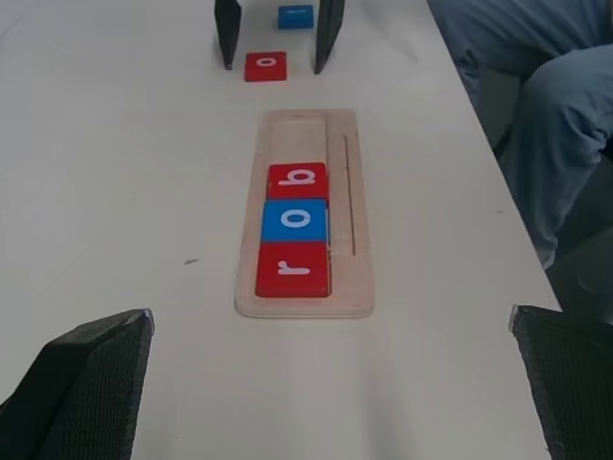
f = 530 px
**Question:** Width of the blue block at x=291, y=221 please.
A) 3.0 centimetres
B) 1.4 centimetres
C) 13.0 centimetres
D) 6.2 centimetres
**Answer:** A

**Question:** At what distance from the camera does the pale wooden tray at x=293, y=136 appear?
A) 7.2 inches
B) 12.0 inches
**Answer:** B

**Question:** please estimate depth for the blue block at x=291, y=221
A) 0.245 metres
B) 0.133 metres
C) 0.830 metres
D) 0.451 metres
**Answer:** A

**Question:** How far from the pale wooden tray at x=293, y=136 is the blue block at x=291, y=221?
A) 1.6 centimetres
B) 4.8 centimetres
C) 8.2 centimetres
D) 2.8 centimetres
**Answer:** C

